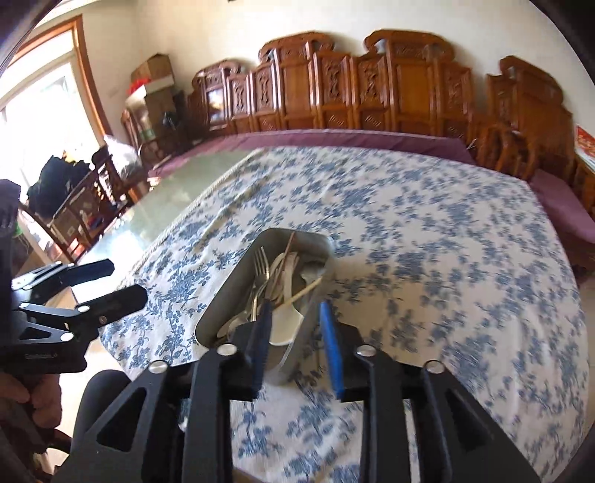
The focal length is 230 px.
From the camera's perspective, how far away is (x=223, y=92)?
1.380 meters

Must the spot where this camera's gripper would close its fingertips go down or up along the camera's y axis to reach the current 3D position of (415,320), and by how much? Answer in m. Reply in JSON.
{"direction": "down", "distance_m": 0.055}

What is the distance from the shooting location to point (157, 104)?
4.520 ft

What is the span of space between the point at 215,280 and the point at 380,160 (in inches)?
20.92

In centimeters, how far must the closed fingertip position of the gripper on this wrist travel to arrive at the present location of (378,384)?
7.1

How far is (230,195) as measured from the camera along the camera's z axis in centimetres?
58.3

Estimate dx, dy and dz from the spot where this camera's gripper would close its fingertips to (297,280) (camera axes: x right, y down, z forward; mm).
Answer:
(1, 8, 212)

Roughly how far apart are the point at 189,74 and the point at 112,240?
173.1 centimetres

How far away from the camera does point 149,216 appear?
0.616 meters

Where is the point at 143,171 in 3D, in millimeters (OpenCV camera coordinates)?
(-1229, -643, 1468)

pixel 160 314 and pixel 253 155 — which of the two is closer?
pixel 160 314

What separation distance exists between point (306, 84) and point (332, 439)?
5.078 feet

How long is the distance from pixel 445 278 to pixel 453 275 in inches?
0.60

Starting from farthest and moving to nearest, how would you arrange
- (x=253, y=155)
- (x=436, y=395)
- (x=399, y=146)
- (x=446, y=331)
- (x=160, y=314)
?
(x=399, y=146) > (x=253, y=155) > (x=160, y=314) > (x=446, y=331) > (x=436, y=395)

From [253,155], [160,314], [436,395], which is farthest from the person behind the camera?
[253,155]

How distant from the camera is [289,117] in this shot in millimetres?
1305

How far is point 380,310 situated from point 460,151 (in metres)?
1.024

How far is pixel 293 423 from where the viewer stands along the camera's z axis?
0.201m

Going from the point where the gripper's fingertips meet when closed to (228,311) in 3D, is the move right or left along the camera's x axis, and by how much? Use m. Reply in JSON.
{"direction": "left", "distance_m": 0.097}

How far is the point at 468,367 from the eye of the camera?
196mm

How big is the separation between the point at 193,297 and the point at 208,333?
112 mm

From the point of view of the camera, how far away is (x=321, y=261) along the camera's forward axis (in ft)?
1.176

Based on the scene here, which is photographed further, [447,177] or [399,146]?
[399,146]

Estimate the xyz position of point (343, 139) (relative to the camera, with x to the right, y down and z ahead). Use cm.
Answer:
(23.8, -56.0, 104.4)

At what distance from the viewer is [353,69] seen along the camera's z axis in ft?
3.183

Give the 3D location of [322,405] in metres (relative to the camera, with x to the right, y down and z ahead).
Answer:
(0.029, 0.173, 0.212)

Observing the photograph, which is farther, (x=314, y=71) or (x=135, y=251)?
(x=314, y=71)
